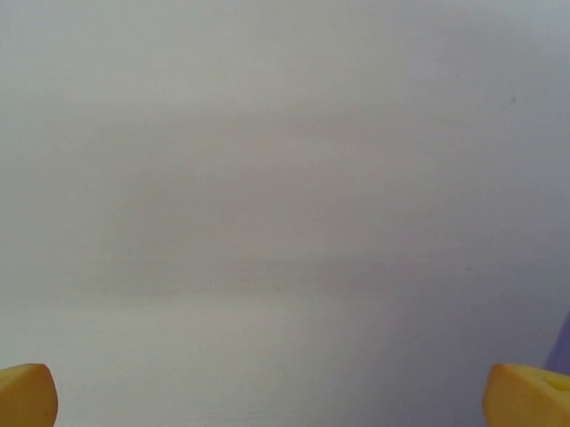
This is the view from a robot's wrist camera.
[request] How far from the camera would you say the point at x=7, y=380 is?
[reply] 7.7 centimetres
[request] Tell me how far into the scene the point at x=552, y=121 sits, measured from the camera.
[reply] 26.4 centimetres
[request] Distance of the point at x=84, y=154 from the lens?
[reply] 20.3 centimetres
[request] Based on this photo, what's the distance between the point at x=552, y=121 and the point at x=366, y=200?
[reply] 13.4 centimetres
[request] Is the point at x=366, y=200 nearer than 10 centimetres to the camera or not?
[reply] nope
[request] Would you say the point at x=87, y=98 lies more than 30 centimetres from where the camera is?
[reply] nope
